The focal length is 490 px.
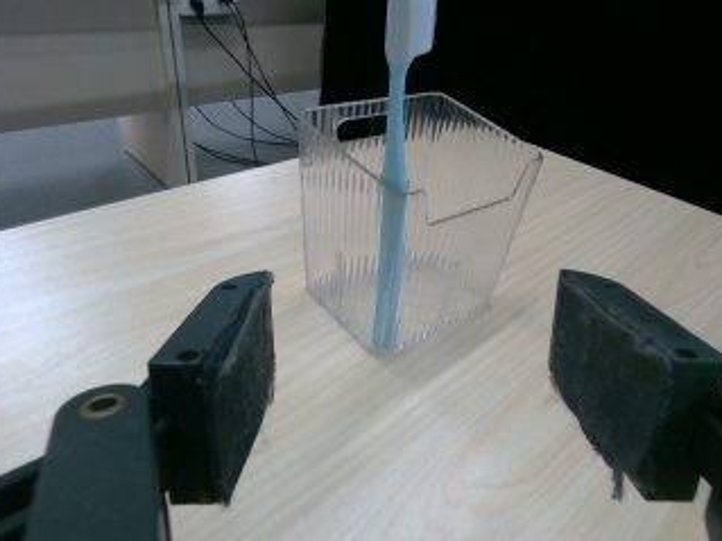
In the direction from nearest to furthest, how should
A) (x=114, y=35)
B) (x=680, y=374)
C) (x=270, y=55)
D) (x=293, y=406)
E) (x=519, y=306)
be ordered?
1. (x=680, y=374)
2. (x=293, y=406)
3. (x=519, y=306)
4. (x=114, y=35)
5. (x=270, y=55)

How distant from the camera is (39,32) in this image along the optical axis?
125.1 cm

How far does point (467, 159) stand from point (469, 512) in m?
0.20

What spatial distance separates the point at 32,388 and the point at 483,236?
0.794 feet

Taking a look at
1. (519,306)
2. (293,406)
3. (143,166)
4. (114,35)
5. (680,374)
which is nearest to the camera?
(680,374)

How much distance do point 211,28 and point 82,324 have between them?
1443 mm

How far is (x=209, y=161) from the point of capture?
1.93m

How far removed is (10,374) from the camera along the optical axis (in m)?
0.25

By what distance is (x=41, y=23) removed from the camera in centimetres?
124.2

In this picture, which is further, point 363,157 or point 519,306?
point 519,306

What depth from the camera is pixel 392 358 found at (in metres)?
0.28

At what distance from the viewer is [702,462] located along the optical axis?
0.07 metres

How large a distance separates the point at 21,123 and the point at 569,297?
5.258 feet

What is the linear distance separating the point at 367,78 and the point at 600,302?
4.871 ft

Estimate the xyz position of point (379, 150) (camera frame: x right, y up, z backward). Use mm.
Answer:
(12, 75, -306)

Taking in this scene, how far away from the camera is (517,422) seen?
24.8cm

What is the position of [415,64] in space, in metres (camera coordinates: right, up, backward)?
(0.156, 0.588, -1.394)

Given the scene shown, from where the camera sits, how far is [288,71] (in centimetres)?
171.1

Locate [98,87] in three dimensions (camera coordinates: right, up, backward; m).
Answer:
(-0.738, 0.516, -1.396)

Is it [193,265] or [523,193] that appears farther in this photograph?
[193,265]

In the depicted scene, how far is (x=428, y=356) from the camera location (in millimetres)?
282

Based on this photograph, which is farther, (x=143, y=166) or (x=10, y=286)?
(x=143, y=166)

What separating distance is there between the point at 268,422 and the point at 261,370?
158 mm
